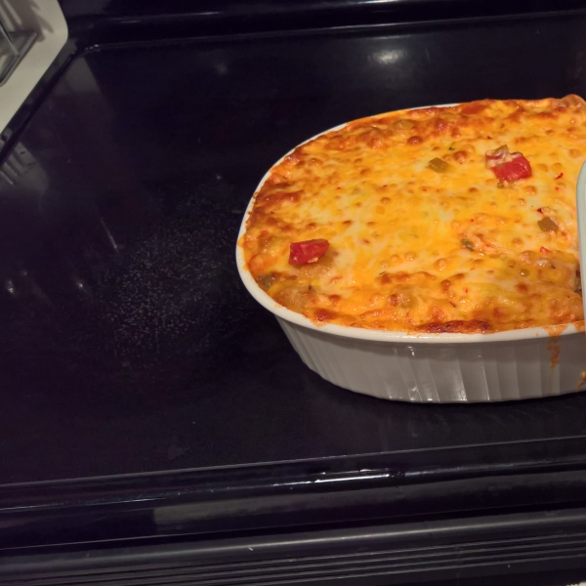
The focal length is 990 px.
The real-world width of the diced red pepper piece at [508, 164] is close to 15 mm.
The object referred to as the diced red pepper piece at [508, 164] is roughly 25 mm long.
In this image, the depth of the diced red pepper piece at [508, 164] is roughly 489 mm.
